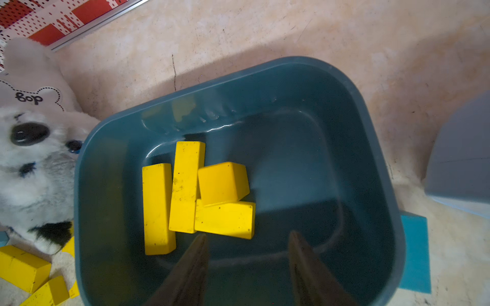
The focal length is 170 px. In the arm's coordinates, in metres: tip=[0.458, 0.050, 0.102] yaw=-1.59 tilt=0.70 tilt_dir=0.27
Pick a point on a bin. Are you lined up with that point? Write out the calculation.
Bin: at (371, 132)
Spot straight below the gripper: (266, 221)
Gap right in the picture ≈ 0.075 m
Gap up in the picture ≈ 0.062 m
Picture right, in the arm's axes = (cos(yaw), sin(yaw)) = (cos(-1.59), sin(-1.59)) = (-0.019, -1.000)
Picture up, in the arm's axes = (-sin(yaw), cos(yaw)) = (1.000, -0.019)
Move = gap right × picture right + gap up × picture up = 0.075 × (-0.019, -1.000) + 0.062 × (1.000, -0.019) = (0.061, -0.076) m
Target = tip + move = (0.458, 0.050) + (0.061, -0.076) = (0.519, -0.026) m
Distance to move = √(0.061² + (-0.076)²) = 0.097 m
Lined up (within 0.02 m)? 0.097 ≥ 0.02, so no
